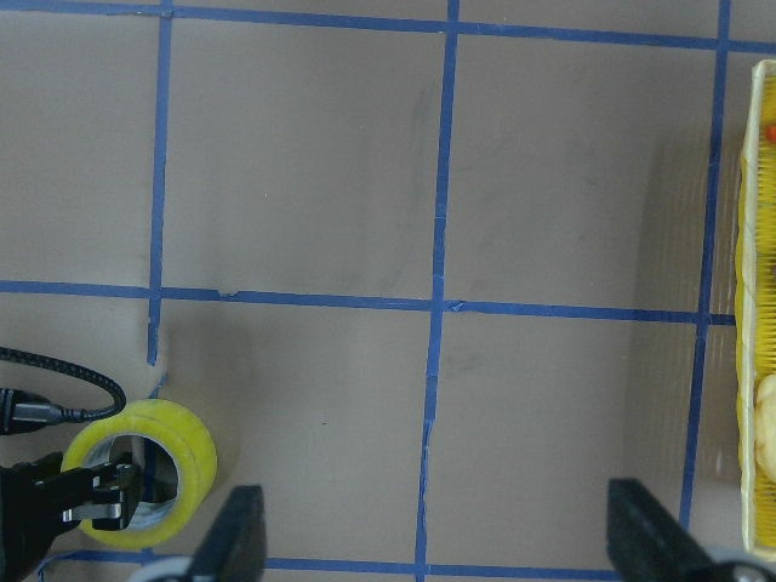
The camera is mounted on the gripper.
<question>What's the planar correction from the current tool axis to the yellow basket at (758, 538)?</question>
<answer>right: 27.6 cm / down: 16.6 cm</answer>
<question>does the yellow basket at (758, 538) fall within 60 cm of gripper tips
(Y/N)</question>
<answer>Y</answer>
